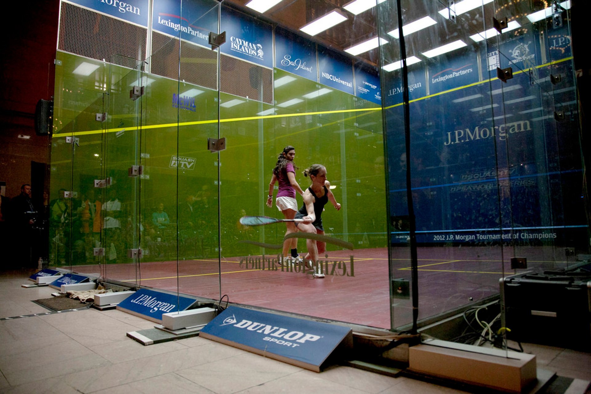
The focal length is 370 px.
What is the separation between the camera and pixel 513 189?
229cm

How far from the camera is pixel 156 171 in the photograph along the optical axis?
3838 mm

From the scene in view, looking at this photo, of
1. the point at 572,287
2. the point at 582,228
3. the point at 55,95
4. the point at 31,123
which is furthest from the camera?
the point at 31,123

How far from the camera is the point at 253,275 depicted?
4.23 meters

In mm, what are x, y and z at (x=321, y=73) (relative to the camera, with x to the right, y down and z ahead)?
(563, -2702, 8125)

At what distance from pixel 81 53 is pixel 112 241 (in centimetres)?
356

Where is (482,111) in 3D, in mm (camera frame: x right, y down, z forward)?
(1019, -469, 2025)

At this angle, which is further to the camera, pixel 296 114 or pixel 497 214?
pixel 296 114

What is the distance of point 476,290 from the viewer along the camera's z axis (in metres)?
2.17

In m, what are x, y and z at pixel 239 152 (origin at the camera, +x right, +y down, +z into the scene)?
(-1.06, -0.83, 6.97)

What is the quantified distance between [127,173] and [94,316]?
4.67 ft

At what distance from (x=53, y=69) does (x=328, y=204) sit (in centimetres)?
507

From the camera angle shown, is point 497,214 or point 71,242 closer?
point 497,214

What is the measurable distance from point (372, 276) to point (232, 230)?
326 cm

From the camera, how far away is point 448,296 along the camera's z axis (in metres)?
1.90

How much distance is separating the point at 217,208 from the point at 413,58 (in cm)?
165

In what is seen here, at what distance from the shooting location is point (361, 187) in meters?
6.23

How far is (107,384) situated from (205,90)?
2270 mm

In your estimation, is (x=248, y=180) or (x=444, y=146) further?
(x=248, y=180)

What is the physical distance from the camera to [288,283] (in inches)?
136

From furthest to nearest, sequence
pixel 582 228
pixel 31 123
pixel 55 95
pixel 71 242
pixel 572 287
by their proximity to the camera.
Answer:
pixel 31 123
pixel 55 95
pixel 71 242
pixel 582 228
pixel 572 287

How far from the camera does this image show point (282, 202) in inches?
174

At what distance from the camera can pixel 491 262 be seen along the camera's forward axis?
2.07 metres
